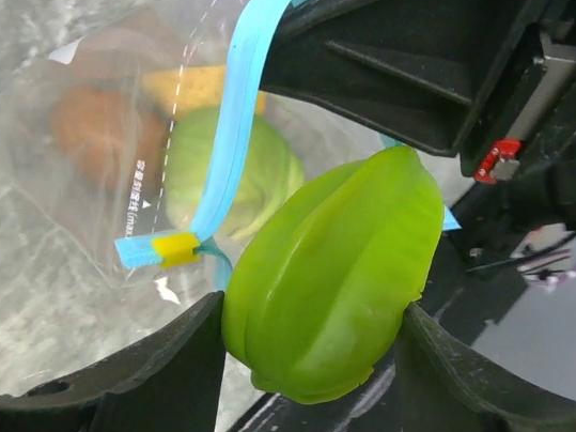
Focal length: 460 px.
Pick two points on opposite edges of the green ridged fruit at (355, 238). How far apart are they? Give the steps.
Physical span ≈ 8.5 cm
Edge pixels: (260, 389), (412, 149)
Span in pixels = √((412 − 260)² + (389 − 149)²) = 284 px
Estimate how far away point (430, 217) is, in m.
0.143
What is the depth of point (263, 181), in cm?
34.6
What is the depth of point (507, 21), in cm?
11.9
